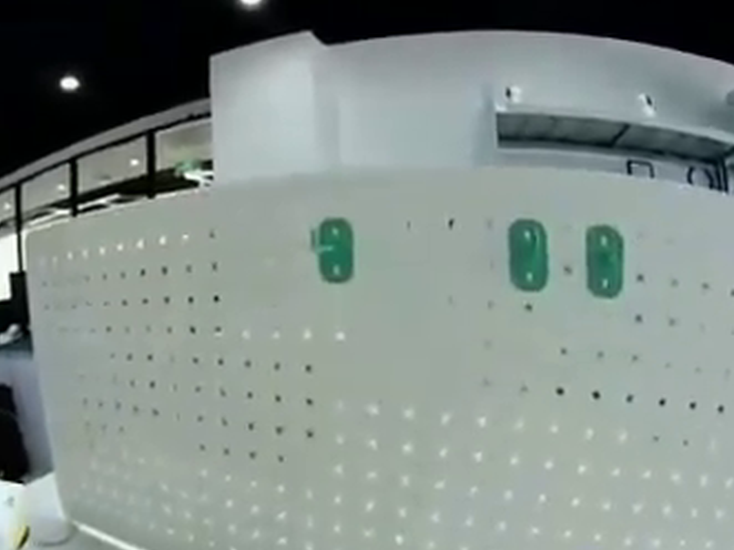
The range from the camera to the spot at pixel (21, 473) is 1.9 metres.
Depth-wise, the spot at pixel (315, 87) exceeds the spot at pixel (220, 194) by 2.3 metres.
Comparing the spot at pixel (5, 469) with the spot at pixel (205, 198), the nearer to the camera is the spot at pixel (205, 198).
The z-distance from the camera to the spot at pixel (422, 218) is 0.3 metres.
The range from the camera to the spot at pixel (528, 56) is 2.5 metres.
